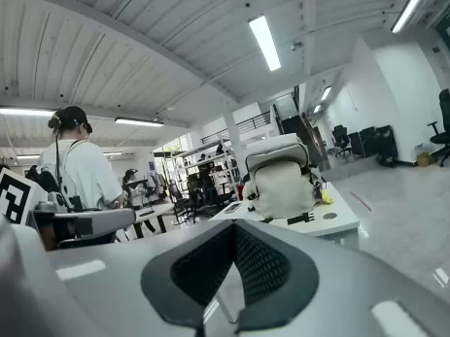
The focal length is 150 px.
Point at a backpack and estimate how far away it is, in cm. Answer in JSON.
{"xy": [282, 185], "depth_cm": 64.0}
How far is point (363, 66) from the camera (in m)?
2.406
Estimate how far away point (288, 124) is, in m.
6.488
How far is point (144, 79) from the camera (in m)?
2.119
